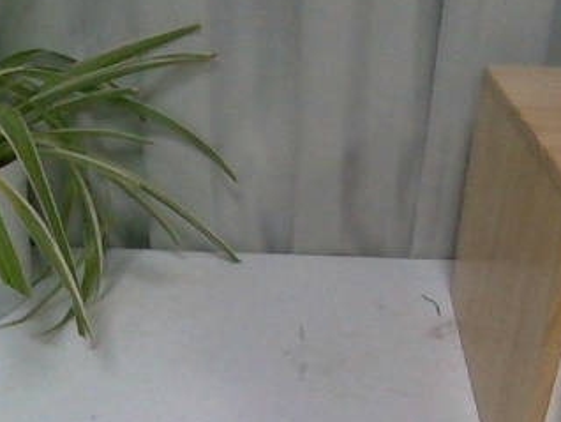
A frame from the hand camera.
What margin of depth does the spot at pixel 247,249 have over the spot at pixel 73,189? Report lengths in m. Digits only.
0.096

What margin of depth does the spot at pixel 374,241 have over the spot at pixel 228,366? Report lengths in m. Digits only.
0.160

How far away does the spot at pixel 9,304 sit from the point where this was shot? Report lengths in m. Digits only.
0.603

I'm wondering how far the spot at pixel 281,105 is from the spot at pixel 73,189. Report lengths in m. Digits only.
0.199

